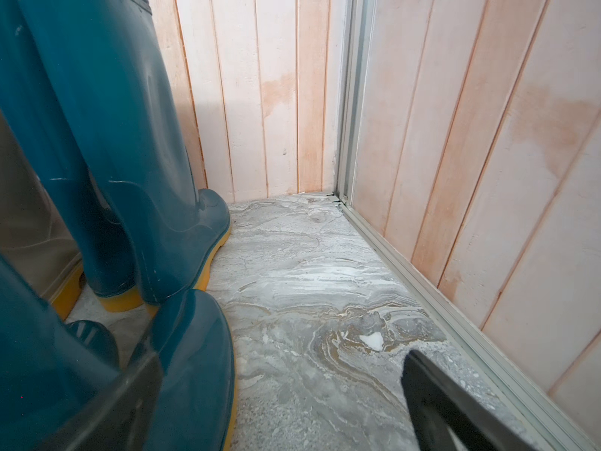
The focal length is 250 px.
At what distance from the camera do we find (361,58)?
0.422 metres

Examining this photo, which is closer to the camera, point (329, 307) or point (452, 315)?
point (329, 307)

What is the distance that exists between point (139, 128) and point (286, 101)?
32.6 centimetres

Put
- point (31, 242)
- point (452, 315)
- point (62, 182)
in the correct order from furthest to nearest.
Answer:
point (452, 315) → point (31, 242) → point (62, 182)

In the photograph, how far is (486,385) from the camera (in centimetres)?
21.5

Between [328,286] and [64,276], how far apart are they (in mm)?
297

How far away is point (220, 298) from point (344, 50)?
42.3cm

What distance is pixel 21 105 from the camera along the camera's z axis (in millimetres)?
150

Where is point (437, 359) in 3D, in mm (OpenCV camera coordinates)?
(119, 110, 232)

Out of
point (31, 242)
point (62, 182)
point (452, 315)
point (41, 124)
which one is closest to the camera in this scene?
point (41, 124)

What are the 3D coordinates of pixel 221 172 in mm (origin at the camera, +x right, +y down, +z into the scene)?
(-156, -96, 480)

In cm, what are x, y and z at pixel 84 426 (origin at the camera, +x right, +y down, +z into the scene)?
(-5.3, 4.6, 5.8)

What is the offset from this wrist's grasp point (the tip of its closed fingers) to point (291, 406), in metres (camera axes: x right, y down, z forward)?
(-0.001, 0.080, 0.100)

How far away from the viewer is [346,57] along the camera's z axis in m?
0.436

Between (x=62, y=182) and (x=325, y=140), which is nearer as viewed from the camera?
(x=62, y=182)

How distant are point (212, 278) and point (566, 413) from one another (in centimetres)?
36.0

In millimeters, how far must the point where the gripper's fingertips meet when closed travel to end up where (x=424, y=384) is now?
47

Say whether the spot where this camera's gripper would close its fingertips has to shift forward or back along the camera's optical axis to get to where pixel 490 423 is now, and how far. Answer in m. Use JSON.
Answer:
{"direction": "back", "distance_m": 0.031}

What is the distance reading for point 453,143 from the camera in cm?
30.8

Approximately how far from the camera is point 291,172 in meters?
0.520

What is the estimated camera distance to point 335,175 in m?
0.539

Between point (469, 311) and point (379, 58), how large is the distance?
359 mm

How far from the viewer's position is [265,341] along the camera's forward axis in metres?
0.242

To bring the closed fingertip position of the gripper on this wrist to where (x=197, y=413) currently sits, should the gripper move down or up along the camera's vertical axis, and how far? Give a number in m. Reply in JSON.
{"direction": "down", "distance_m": 0.061}

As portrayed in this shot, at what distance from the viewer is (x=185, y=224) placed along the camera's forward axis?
10.07 inches

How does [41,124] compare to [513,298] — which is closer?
[41,124]

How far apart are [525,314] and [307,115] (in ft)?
1.326
